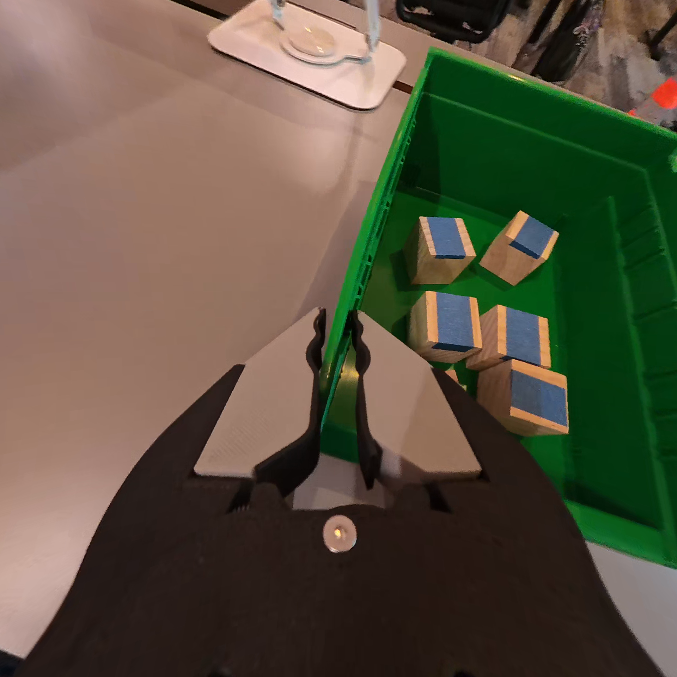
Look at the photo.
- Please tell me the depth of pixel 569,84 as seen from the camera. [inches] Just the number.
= 85.2
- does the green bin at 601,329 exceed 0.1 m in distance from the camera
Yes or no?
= yes
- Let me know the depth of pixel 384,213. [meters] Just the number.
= 0.188
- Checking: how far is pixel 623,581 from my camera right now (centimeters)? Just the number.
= 18.4
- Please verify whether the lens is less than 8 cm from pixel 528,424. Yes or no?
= no
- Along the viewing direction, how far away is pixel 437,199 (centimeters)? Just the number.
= 29.3
